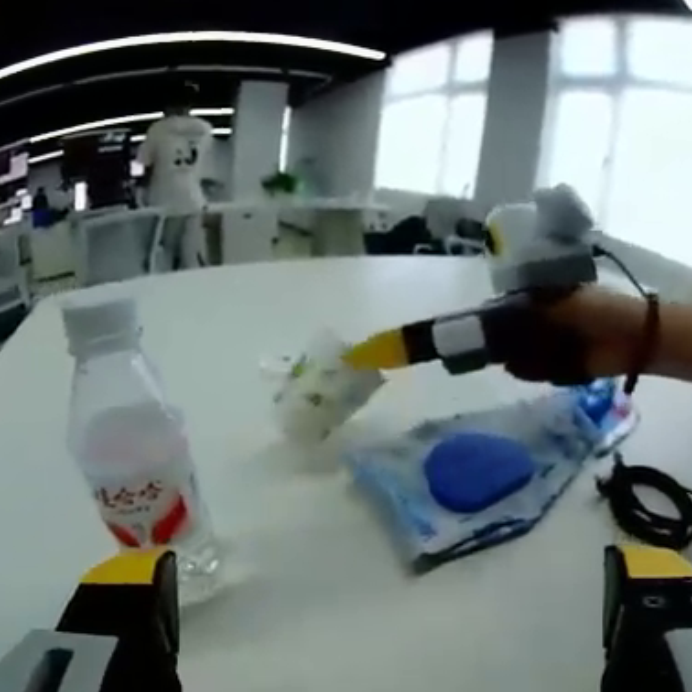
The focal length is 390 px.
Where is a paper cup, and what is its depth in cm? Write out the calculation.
Pixel: (324, 390)
Edges: (292, 369), (350, 417)
Size in the image = √((350 − 292)² + (417 − 369)²) = 75 px
Physical size ≈ 5.7 cm
Distance from the camera = focal length × physical size ÷ size in the image = 390 × 5.7 ÷ 75 = 29.6 cm
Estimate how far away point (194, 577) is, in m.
0.185
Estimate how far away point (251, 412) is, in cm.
36.8
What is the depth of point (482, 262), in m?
1.197
